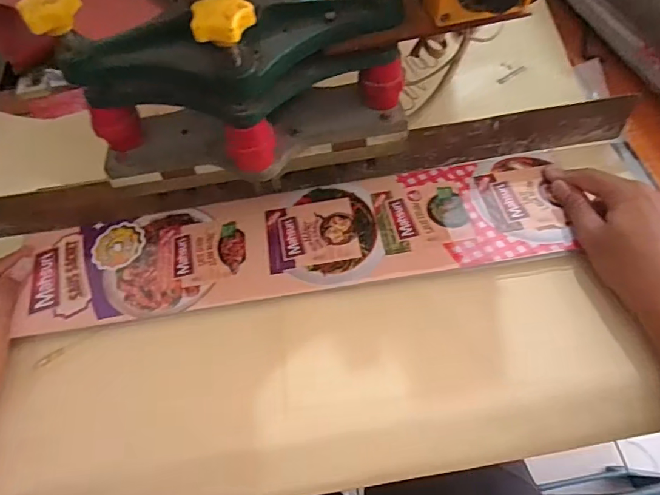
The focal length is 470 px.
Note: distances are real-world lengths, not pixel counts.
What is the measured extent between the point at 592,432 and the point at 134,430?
1.218ft

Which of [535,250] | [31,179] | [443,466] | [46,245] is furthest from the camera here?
[31,179]

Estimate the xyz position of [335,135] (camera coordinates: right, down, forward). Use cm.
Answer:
(0.4, -9.7, 40.5)

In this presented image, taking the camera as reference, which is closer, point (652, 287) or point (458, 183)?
point (652, 287)

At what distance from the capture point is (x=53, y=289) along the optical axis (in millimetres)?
450

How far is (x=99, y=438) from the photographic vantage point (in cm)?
38.3

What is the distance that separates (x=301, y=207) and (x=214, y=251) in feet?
0.321

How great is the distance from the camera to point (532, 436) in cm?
37.7

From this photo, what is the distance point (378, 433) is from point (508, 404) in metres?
0.107

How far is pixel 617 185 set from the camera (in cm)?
40.4

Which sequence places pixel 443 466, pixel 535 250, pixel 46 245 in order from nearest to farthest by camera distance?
pixel 443 466 < pixel 535 250 < pixel 46 245

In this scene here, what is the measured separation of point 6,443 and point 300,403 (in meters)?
0.244

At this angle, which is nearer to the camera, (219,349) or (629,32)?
(219,349)

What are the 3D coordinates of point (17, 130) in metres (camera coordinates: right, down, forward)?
(-0.371, -0.138, 0.549)

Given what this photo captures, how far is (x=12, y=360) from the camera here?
409mm

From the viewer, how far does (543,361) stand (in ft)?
1.297

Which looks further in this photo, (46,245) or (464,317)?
(46,245)

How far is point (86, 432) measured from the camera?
0.384 meters

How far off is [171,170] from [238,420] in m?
0.218

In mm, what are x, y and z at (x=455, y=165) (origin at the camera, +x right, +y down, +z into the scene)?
(132, -86, 498)

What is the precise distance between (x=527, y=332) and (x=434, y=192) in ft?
0.529

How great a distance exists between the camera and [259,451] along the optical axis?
377mm

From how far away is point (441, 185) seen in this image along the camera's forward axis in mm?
485
